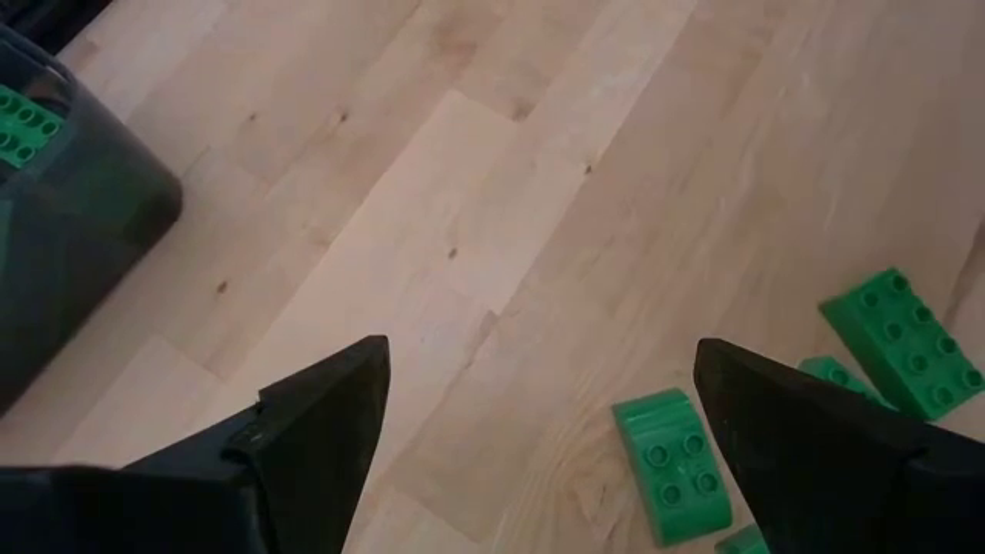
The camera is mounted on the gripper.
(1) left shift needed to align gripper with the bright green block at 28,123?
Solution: yes
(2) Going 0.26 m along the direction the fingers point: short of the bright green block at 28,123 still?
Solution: no
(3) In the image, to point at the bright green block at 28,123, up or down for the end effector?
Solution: up
